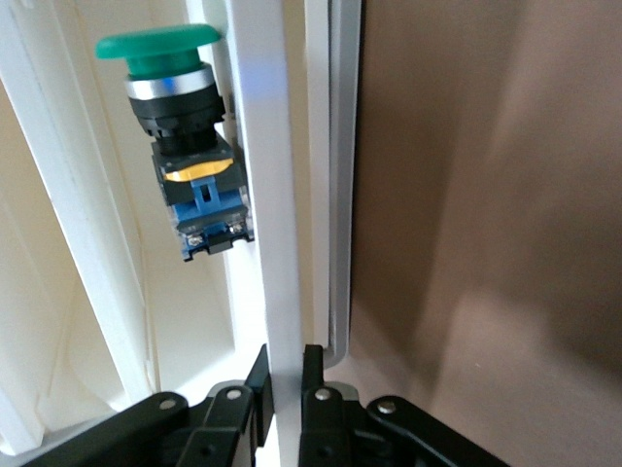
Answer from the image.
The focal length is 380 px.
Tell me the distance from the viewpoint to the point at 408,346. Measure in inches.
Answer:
8.3 inches
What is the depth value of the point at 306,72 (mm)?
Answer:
204 millimeters
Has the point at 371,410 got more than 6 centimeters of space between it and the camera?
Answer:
Yes
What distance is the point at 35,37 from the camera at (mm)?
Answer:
164 millimeters
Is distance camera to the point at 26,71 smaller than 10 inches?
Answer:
Yes
